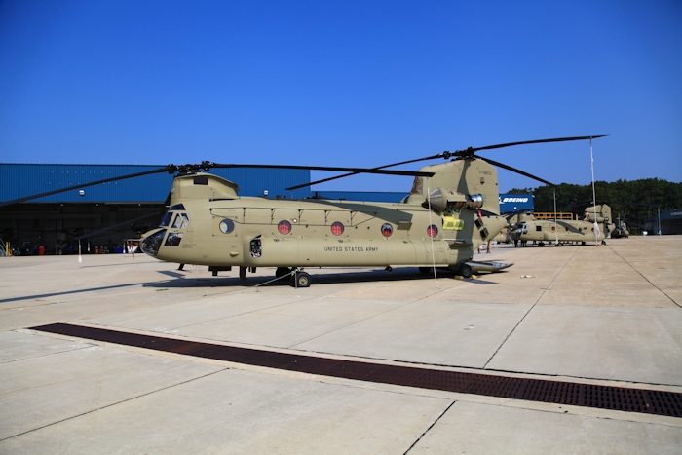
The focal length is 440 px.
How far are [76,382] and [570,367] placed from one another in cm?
563

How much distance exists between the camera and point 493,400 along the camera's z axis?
13.8 feet

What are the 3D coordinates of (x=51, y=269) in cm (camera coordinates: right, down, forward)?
(-1474, 213, 2252)

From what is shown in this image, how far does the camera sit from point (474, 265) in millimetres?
15555

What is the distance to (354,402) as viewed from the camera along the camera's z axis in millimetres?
4227

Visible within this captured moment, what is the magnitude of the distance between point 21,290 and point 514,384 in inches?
582

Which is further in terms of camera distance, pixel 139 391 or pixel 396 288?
pixel 396 288

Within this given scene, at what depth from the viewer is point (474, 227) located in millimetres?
16328

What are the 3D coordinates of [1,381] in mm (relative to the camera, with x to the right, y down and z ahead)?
(-3870, 1754, 5047)

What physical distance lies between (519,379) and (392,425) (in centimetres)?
189

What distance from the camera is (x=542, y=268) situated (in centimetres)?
1759

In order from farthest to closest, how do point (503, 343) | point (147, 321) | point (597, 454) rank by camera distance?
1. point (147, 321)
2. point (503, 343)
3. point (597, 454)

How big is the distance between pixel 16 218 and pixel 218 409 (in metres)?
51.5

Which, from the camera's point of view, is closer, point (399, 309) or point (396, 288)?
point (399, 309)

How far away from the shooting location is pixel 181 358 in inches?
234

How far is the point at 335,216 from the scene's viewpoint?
14367 millimetres

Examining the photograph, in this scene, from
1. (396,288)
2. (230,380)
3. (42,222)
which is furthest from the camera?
(42,222)

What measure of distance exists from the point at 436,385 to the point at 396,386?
44 centimetres

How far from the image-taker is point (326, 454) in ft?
10.5

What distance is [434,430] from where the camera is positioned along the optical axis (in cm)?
358

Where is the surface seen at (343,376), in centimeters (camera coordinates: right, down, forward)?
(3, 169, 503)

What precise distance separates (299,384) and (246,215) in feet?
30.0

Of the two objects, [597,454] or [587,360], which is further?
[587,360]
